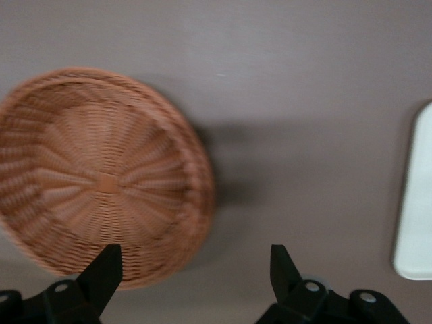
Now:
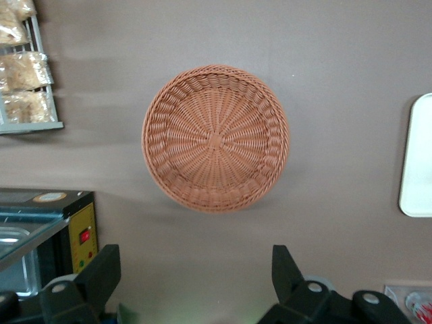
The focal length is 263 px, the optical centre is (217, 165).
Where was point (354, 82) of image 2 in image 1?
[321, 81]
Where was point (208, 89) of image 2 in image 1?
[86, 104]
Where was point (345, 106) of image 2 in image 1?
[309, 121]
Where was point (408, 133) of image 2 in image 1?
[409, 159]
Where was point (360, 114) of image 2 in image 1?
[332, 132]
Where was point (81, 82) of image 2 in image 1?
out of view
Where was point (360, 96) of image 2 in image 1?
[331, 105]
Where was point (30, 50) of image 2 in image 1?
out of view
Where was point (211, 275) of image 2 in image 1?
out of view
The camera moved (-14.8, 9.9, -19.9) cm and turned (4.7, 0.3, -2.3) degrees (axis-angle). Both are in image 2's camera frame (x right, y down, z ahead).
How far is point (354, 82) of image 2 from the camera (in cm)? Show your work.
Same point in image 1: (321, 81)
Lens distortion: small
Without the rotation = (321, 81) rotated by (-4.7, -0.3, 2.3) degrees = (320, 108)
Parallax in x = 320 - 354 = -34 px
Pixels from centre = 320 - 217 = 103 px
Depth = (focal length × move right - pixels from centre × move ahead) / parallax = (263 × (-14.8) - 103 × (-19.9)) / (-34) = (-3892.4 - (-2049.7)) / (-34) = -1842.7 / (-34) = 54.2 cm
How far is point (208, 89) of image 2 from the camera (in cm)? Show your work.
Same point in image 1: (86, 104)
Lens distortion: small
Without the rotation = (86, 104) rotated by (-4.7, -0.3, 2.3) degrees = (89, 121)
Parallax in x = 89 - 208 = -119 px
Pixels from centre = 89 - 217 = -128 px
Depth = (focal length × move right - pixels from centre × move ahead) / parallax = (263 × (-14.8) - (-128) × (-19.9)) / (-119) = (-3892.4 - 2547.2) / (-119) = -6439.6 / (-119) = 54.1 cm
